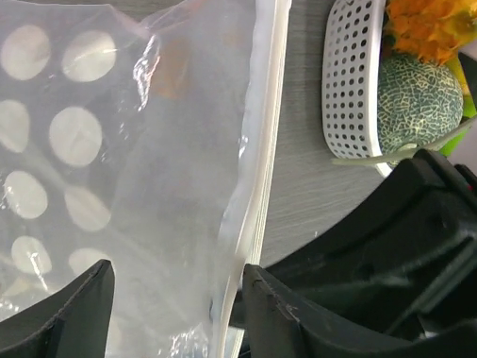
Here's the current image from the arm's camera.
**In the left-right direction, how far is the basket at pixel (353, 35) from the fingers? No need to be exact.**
Right: 17 cm.

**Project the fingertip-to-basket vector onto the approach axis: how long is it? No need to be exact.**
30 cm.

